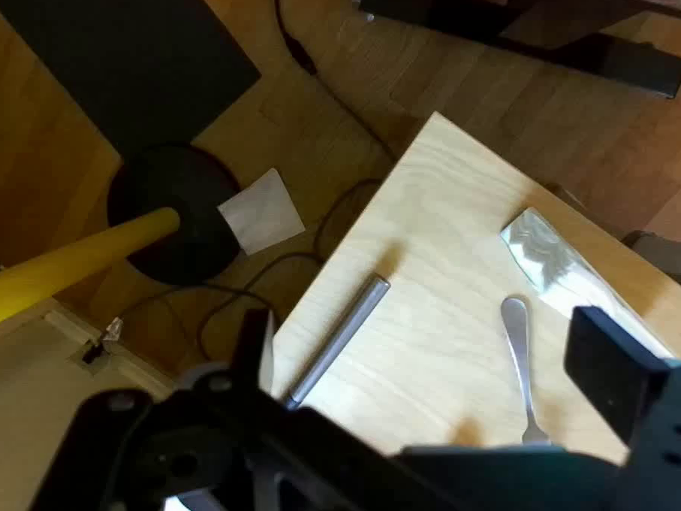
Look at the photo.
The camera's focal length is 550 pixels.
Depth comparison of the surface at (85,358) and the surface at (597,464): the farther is the surface at (85,358).
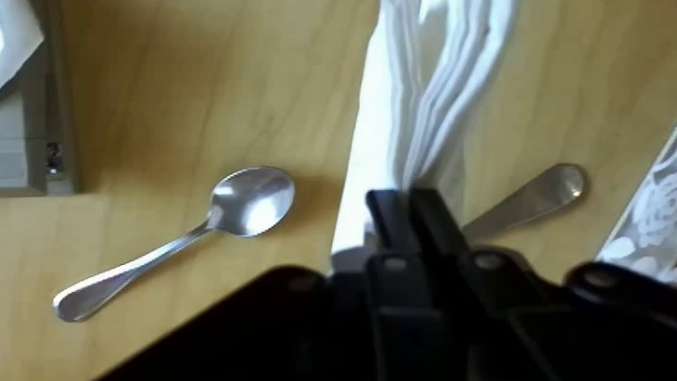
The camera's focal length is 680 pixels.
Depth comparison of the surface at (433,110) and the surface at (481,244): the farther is the surface at (481,244).
